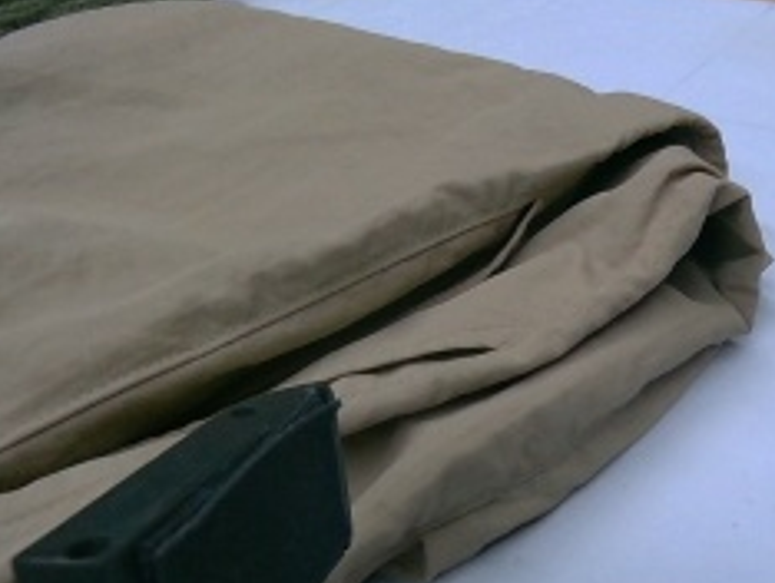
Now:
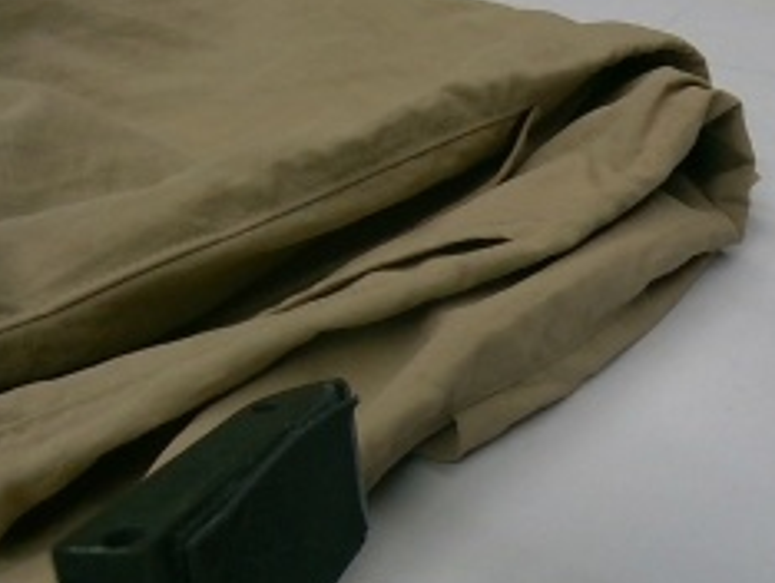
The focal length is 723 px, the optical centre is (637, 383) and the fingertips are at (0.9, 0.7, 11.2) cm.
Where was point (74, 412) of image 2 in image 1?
out of view
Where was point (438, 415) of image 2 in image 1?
[402, 540]
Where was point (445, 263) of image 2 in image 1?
[421, 373]
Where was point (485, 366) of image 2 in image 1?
[455, 487]
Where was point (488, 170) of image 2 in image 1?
[482, 260]
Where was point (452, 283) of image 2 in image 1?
[424, 398]
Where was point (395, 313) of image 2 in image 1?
[360, 428]
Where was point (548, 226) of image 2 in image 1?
[535, 334]
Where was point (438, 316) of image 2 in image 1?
[408, 431]
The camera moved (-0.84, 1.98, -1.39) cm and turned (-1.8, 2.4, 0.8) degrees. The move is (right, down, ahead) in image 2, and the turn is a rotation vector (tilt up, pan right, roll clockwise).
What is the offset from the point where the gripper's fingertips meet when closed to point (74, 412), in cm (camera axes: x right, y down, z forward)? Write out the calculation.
Match in image 1: out of view, so can't triangulate
Depth by eye ≈ 13.8 cm
Right of the camera ≈ -10.9 cm
Down from the camera ≈ 0.6 cm
From the fingertips = (right, down, depth) - fingertips = (-10.9, 0.6, 13.8) - (0.9, 0.7, 11.2) = (-11.8, -0.1, 2.6) cm
Between the fingers? no
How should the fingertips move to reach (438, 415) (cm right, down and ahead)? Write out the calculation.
Match in image 1: (402, 540)
Lens distortion: small
Without the rotation = (402, 540) rotated by (1.8, -2.4, -0.8) degrees = (372, 522)
Shift in y = 522 - 415 = 107 px
Pixels from centre = 522 - 383 = 139 px
Depth = (focal length × move down - pixels from centre × move ahead) / shift = (723 × 1.98 - 139 × (-1.39)) / 107 = (1431.54 - (-193.21)) / 107 = 1624.75 / 107 = 15.2 cm
Right of the camera = (x - centre x) × depth / focal length = (438 - 637) × 15.2 / 723 = -4.2 cm
Down from the camera = (y - centre y) × depth / focal length = (415 - 383) × 15.2 / 723 = 0.7 cm
From the fingertips = (right, down, depth) - fingertips = (-4.2, 0.7, 15.2) - (0.9, 0.7, 11.2) = (-5.1, 0.0, 4.0) cm
Between the fingers? no
